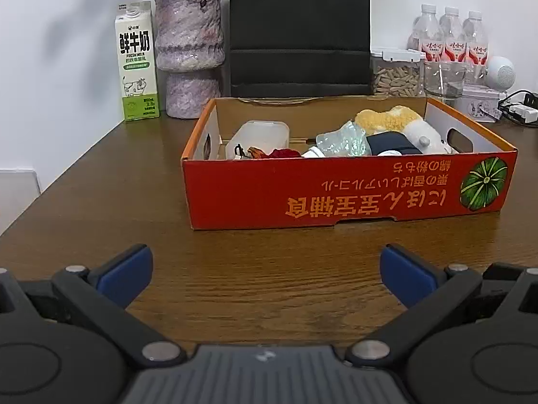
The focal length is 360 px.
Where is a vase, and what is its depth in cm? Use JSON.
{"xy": [188, 17], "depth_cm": 59.5}
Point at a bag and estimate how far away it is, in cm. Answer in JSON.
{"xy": [300, 13], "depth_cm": 60.5}
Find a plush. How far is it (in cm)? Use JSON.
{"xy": [402, 119], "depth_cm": 46.7}
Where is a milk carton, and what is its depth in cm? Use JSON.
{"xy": [132, 21], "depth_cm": 62.1}
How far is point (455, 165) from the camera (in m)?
0.303
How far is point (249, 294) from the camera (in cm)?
25.0
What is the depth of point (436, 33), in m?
0.668
